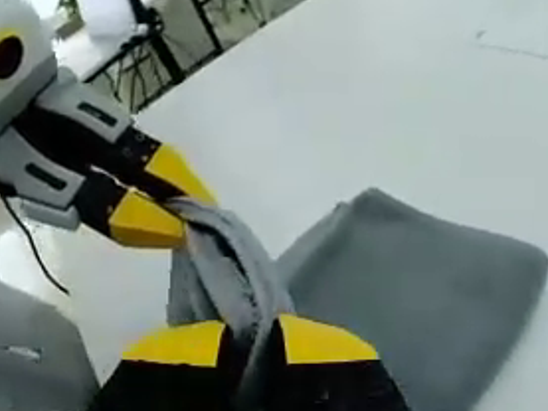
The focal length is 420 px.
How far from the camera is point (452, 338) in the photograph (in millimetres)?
247

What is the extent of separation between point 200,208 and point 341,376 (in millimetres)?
133

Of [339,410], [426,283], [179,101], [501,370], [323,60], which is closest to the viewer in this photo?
[339,410]

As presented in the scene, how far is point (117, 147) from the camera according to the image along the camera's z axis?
0.707ft

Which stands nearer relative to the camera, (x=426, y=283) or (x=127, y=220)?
(x=127, y=220)

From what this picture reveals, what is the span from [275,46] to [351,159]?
399 mm

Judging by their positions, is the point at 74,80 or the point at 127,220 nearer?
the point at 127,220

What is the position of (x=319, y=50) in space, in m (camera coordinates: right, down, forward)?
(0.077, -0.248, 0.641)

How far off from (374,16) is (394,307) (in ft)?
1.792

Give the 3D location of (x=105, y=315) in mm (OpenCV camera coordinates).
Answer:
(-167, 117, 395)

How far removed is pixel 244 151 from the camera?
1.689 ft

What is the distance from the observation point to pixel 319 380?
0.086m

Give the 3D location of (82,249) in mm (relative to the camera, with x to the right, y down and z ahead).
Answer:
(-243, 64, 497)

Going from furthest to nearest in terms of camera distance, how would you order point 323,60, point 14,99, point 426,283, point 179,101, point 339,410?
point 179,101
point 323,60
point 426,283
point 14,99
point 339,410

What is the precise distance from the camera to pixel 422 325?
0.264m

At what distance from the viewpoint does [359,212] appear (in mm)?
360

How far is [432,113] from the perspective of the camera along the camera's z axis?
41.7cm

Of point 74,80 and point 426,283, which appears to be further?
point 426,283

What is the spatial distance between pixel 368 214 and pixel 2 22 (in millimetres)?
303

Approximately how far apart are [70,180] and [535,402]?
0.961 feet

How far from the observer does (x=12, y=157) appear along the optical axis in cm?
19.2

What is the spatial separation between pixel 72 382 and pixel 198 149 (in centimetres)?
34.9

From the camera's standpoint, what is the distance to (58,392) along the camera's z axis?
302 millimetres
